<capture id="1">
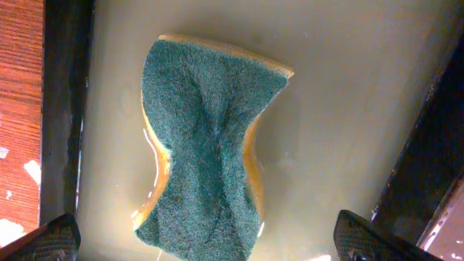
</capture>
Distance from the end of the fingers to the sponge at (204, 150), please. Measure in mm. The sponge at (204, 150) sits 42mm from the gripper's fingertips.
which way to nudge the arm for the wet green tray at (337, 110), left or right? The lateral correction needed for the wet green tray at (337, 110) is to the right.
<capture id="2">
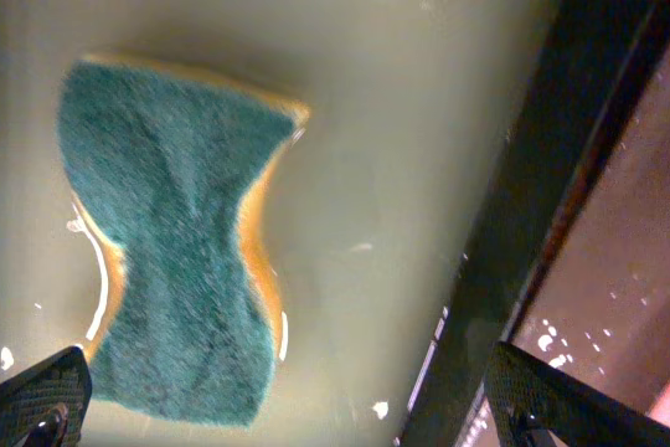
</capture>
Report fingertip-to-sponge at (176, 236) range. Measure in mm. The sponge at (176, 236) sits 56mm from the gripper's fingertips.
